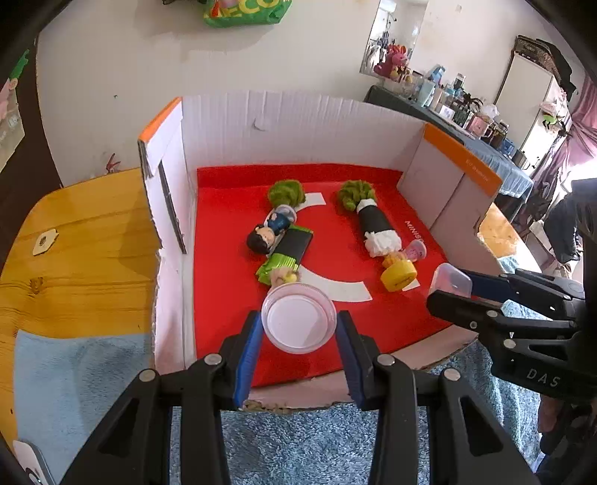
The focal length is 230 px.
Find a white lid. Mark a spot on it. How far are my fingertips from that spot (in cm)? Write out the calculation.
Where the fingertips would meet: at (298, 318), depth: about 13.1 cm
White lid: at (297, 313), depth: about 12.5 cm
Ahead = object depth - fingertip depth = 12.5 - 13.1 = -0.6 cm
Right of the fingertips: about -0.1 cm
Down from the fingertips: about -0.4 cm
Total distance = sqrt(ahead^2 + right^2 + down^2) = sqrt((-0.6)^2 + (-0.1)^2 + (-0.4)^2) = 0.7 cm
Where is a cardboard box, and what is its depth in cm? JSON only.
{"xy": [446, 184], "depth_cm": 21.0}
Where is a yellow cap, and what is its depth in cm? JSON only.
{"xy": [401, 273], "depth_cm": 16.5}
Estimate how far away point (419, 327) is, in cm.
16.0
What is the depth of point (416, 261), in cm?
19.9
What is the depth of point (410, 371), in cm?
6.8
